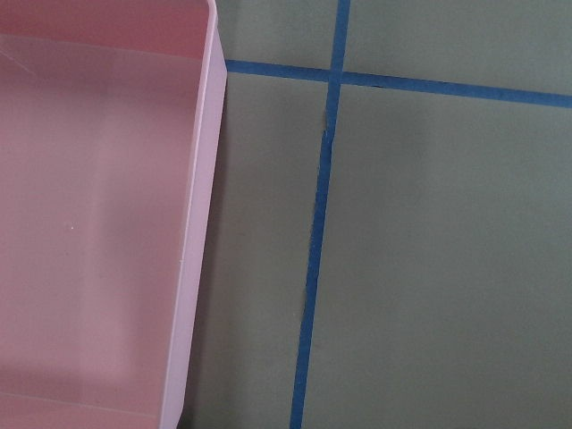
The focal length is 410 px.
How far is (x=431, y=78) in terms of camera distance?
0.345 m

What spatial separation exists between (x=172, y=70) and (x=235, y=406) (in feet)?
0.950

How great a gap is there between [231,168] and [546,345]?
305mm

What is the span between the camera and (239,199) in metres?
0.349

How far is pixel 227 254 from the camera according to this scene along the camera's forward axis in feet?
1.149

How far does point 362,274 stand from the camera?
34.9 centimetres

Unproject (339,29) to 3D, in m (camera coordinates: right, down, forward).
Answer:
(0.043, -0.154, 0.345)

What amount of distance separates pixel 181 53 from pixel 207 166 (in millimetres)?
110

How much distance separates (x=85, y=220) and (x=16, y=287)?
0.083m

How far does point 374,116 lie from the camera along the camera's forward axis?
1.135 ft

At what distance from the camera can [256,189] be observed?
349 mm

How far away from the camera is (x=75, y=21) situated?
1.022 ft

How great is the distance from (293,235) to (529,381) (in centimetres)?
23.5

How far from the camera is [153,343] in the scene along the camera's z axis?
351 mm

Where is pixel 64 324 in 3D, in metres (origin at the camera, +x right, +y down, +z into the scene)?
(-0.189, 0.095, 0.351)

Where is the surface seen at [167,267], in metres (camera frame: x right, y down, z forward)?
(-0.101, 0.046, 0.350)

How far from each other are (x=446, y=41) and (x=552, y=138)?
12.0cm

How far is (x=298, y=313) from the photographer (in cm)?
35.1
